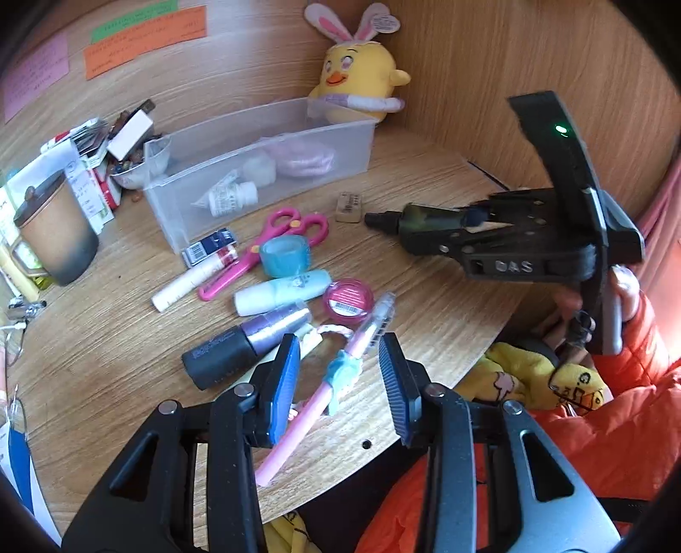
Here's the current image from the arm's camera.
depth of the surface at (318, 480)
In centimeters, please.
11.2 cm
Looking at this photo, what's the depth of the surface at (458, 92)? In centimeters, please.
31.8 cm
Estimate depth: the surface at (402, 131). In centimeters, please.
43.9 cm
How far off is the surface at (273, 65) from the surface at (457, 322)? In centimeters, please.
49.7 cm
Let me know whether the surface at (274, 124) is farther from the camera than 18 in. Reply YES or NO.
NO
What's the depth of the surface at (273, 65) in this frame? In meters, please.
0.351 m
